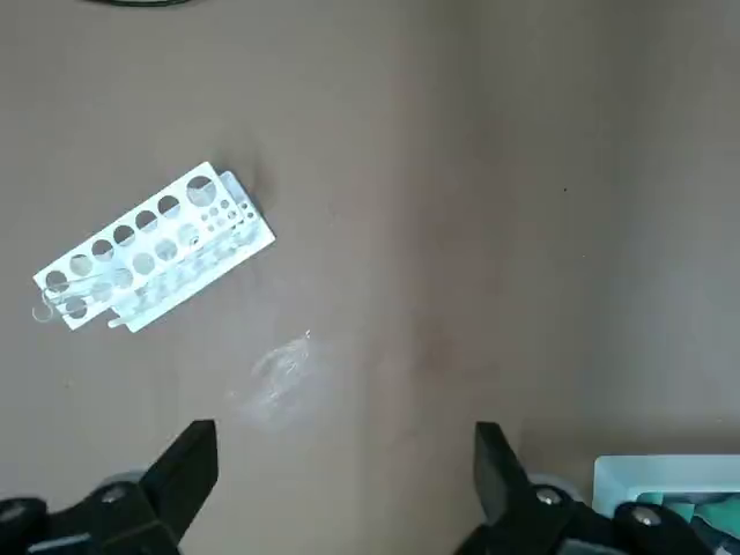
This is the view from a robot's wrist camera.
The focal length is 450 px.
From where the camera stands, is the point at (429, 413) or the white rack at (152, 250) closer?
the white rack at (152, 250)

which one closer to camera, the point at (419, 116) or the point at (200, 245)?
the point at (200, 245)

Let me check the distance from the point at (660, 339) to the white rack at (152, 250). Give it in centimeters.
approximately 63.8 centimeters

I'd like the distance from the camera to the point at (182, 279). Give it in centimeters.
approximately 55.6 centimeters

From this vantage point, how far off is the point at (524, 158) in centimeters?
approximately 55.9 centimeters

